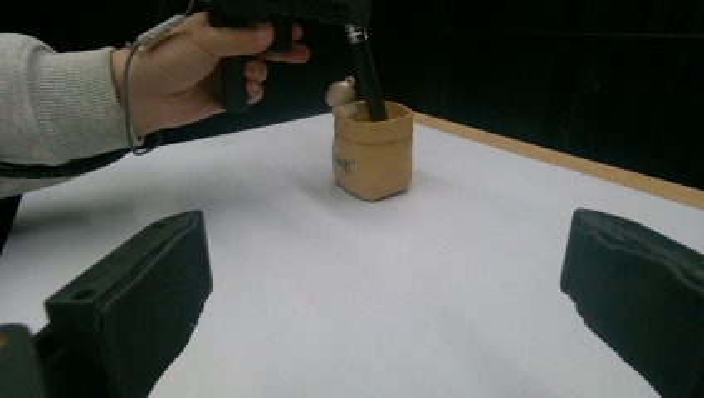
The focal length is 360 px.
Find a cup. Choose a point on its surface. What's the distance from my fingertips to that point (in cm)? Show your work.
Where the fingertips would meet: at (379, 219), depth ≈ 11.2 cm
Cup: at (372, 145), depth ≈ 31.6 cm
Forward = object depth − fingertip depth = 31.6 − 11.2 = 20.4 cm
Right of the fingertips ≈ 1.0 cm
Down from the fingertips ≈ -5.3 cm
Distance = √(forward² + right² + down²) = √(20.4² + 1.0² + (-5.3)²) = 21.1 cm
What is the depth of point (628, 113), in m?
1.281
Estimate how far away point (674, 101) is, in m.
1.207
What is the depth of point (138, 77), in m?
0.286
